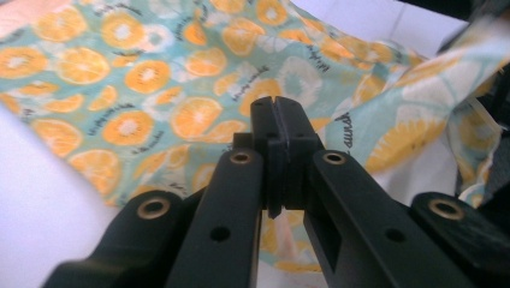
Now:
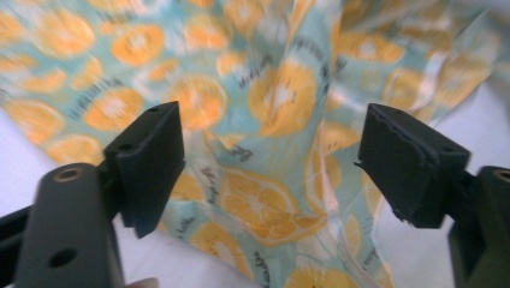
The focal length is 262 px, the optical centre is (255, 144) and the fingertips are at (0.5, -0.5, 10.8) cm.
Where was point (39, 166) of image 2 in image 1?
[59, 174]
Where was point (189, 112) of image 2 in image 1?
[193, 128]
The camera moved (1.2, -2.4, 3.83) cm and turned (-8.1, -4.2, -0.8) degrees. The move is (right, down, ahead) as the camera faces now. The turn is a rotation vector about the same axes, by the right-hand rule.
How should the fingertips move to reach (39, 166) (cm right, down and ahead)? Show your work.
Match in image 1: (59, 174)
Lens distortion: small
Without the rotation = (59, 174) rotated by (8.1, 4.2, 0.8) degrees = (88, 134)
Shift in x = 88 − 39 = 49 px
Pixels from centre = 88 − 255 = -167 px
Depth = (focal length × move right − pixels from centre × move ahead) / shift = (262 × 1.2 − (-167) × 3.83) / 49 = (314.4 − (-639.61)) / 49 = 954.01 / 49 = 19.5 cm
Right of the camera ≈ -16.3 cm
Down from the camera ≈ 1.7 cm
Offset = (right, down, depth) − fingertips = (-16.3, 1.7, 19.5) − (0.5, -0.5, 10.8) = (-16.8, 2.2, 8.7) cm
Between the fingers? no
